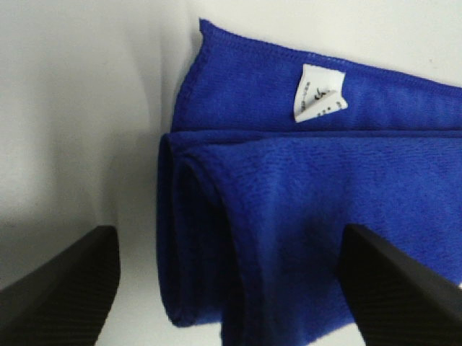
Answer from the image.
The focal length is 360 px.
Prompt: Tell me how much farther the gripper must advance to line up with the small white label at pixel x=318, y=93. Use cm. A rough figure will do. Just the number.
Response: 6

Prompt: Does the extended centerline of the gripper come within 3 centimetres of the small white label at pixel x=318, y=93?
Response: no

